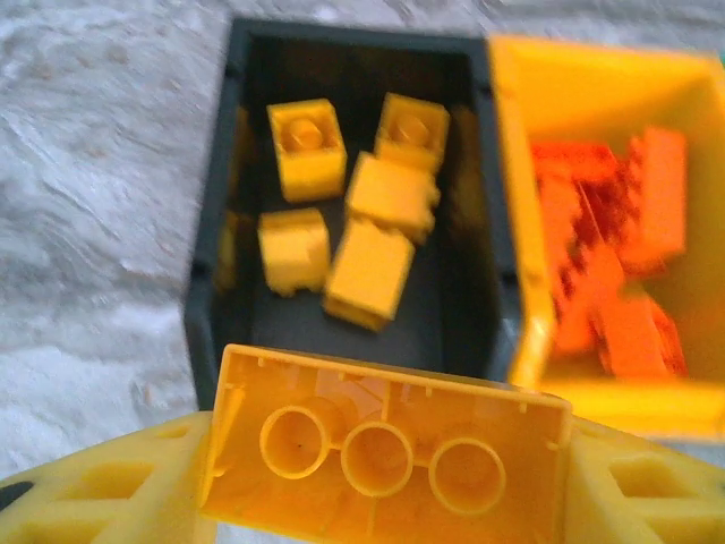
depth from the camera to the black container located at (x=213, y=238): 160 millimeters
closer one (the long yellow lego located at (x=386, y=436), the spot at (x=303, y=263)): The long yellow lego located at (x=386, y=436)
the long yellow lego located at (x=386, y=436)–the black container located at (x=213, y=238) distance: 106 millimeters
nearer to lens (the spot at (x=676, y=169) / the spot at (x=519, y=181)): The spot at (x=519, y=181)
